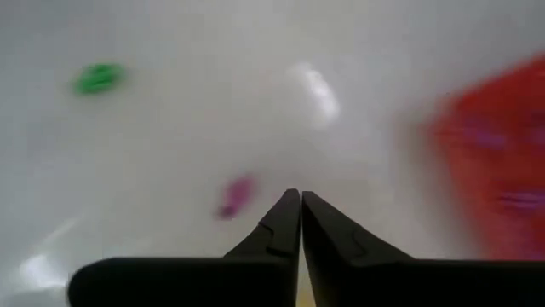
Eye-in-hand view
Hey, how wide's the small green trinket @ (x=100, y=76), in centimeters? 2.3 centimeters or so.
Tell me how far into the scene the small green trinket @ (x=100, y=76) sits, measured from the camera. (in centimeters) Its depth is about 22.5 centimeters.
